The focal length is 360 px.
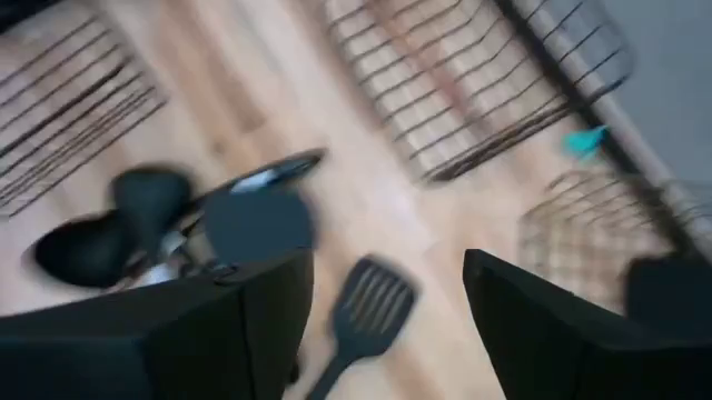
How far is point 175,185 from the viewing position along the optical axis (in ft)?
1.31

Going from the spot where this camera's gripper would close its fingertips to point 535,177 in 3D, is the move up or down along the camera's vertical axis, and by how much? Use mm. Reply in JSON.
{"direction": "up", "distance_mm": 49}

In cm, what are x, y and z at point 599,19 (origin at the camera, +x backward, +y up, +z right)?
(-44.6, 22.9, 30.3)

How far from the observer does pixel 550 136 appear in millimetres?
434

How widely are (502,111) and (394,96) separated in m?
0.13

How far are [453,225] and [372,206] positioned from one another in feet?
0.32

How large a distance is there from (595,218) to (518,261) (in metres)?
0.10

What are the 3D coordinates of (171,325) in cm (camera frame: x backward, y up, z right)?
(-4.3, -1.5, -2.2)

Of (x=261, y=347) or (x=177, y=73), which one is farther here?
(x=177, y=73)

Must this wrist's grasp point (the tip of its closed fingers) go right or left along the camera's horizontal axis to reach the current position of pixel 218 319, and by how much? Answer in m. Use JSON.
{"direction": "left", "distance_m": 0.033}

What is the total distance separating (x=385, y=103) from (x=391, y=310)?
24.6 centimetres

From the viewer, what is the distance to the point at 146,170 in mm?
397

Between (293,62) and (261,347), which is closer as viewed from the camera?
(261,347)

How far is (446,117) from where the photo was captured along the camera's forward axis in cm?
44.1

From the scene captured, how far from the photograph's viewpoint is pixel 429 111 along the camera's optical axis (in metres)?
0.44

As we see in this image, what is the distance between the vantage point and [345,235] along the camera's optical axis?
424mm

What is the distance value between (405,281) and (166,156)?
32.9cm

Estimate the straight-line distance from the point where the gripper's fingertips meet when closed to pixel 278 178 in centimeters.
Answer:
31.0

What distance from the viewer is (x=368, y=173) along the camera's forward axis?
43.5cm

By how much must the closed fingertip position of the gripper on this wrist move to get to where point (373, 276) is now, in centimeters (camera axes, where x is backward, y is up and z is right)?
(-29.6, -6.4, 0.8)

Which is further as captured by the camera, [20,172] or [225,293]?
[20,172]

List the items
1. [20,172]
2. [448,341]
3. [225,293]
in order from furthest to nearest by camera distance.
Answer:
1. [20,172]
2. [448,341]
3. [225,293]

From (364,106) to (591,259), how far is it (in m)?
0.32

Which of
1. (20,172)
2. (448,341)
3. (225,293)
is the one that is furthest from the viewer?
(20,172)

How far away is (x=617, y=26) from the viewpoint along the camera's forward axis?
0.44m

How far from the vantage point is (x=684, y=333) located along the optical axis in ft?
1.10

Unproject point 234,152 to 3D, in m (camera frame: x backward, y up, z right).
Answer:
(-0.444, 0.062, -0.151)
